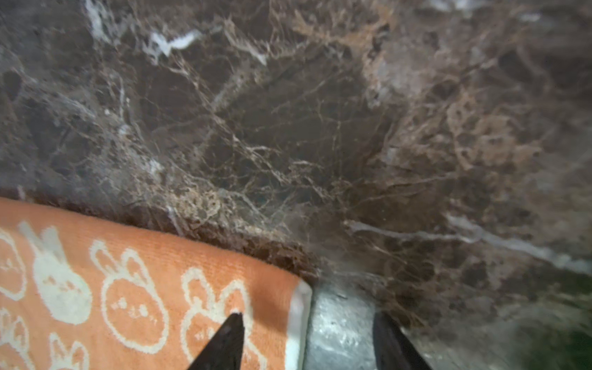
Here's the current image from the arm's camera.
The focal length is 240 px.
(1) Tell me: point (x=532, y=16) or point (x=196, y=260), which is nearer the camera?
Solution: Point (x=532, y=16)
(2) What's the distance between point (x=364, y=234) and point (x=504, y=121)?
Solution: 60 mm
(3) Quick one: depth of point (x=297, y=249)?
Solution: 106 mm
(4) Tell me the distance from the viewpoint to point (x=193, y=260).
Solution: 110 mm
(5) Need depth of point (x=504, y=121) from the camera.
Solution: 75 mm
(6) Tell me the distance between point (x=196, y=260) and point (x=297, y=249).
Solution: 47 mm
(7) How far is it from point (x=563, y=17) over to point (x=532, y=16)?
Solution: 8 mm
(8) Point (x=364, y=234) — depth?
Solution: 95 mm
